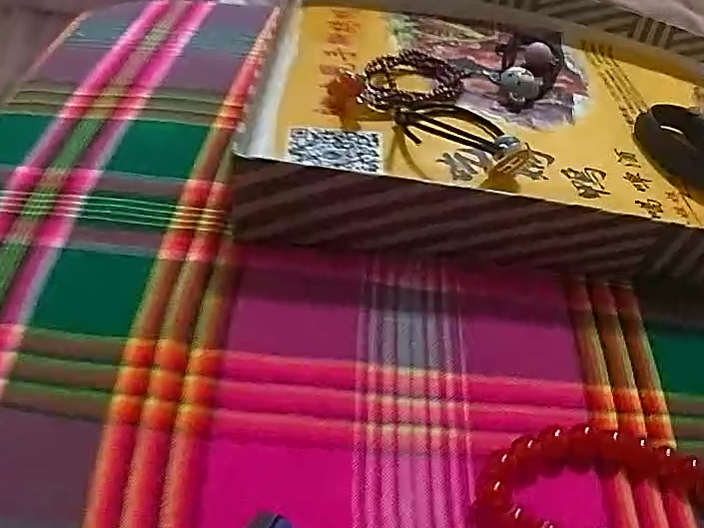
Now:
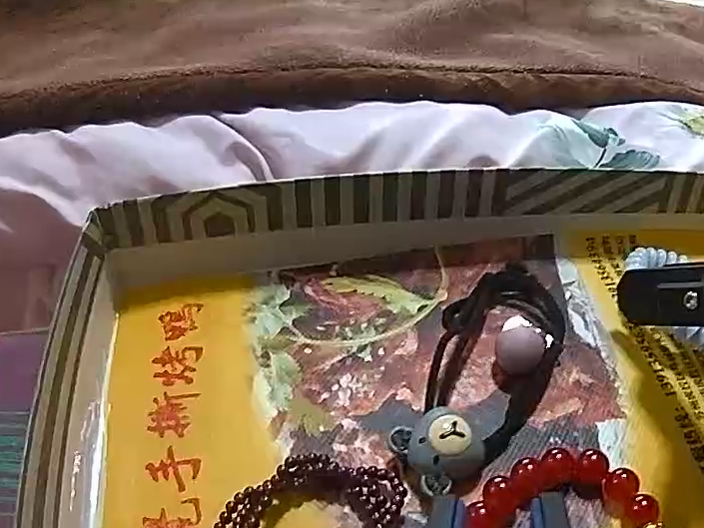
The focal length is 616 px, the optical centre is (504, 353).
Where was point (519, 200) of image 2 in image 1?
[546, 5]
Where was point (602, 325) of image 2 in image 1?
[583, 68]
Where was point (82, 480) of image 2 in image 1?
[286, 44]
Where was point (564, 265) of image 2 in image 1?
[566, 47]
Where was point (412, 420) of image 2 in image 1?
[479, 66]
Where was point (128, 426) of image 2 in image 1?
[312, 39]
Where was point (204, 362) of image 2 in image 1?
[359, 27]
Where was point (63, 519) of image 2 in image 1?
[281, 44]
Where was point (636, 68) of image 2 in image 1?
[641, 10]
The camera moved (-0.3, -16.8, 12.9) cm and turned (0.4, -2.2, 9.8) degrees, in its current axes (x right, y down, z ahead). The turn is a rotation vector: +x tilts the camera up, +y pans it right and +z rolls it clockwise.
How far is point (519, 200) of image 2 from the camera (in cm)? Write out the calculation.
In image 1: (546, 5)
Lens distortion: too large to triangulate
Estimated depth ≈ 22.4 cm
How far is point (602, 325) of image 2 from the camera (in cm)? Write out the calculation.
In image 1: (583, 68)
Lens distortion: too large to triangulate
Estimated depth ≈ 21.5 cm
